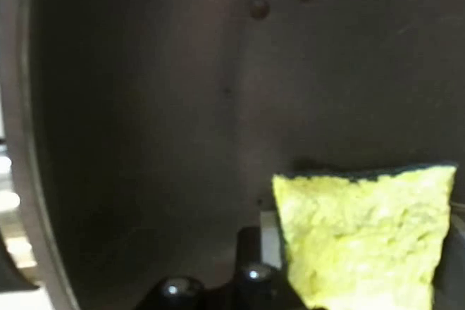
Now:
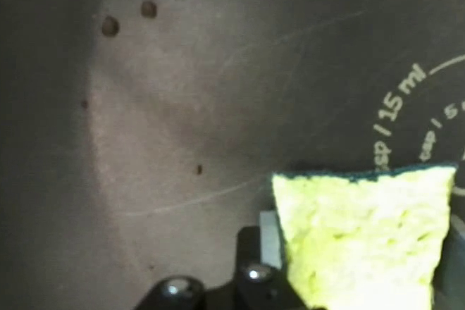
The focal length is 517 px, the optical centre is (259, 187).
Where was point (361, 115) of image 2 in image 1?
out of view
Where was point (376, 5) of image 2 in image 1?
out of view
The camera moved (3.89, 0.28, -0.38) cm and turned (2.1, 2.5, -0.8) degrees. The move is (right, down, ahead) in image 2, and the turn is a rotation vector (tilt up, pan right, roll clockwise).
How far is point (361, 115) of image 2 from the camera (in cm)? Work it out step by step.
Same point in image 1: out of view, so can't triangulate
Depth ≈ 15.6 cm
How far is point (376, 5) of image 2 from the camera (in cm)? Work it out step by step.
Same point in image 1: out of view, so can't triangulate
Depth ≈ 14.4 cm
